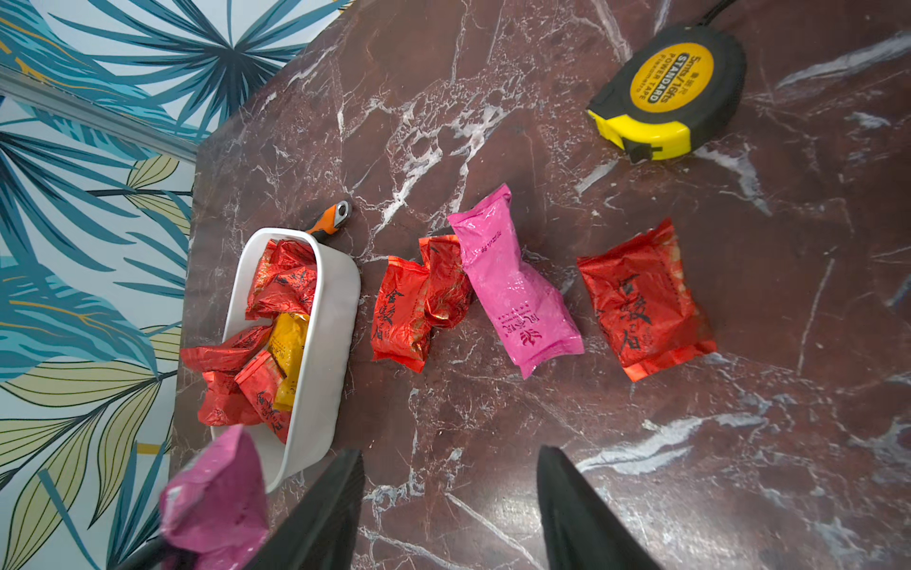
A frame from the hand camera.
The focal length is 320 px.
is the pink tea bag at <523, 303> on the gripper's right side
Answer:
yes
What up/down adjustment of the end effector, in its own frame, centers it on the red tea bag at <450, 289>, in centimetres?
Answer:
down by 3.4 cm
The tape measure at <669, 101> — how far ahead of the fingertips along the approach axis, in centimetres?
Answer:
roughly 15.3 cm
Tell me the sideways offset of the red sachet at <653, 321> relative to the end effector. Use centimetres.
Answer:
right by 11.8 cm
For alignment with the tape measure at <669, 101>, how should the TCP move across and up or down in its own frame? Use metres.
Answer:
right by 0.130 m, up by 0.092 m
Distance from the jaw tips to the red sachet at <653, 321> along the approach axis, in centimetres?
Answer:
roughly 9.4 cm
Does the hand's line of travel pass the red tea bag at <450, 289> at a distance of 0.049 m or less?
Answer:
yes
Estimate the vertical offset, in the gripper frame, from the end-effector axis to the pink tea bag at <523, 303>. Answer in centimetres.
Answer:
down by 2.3 cm
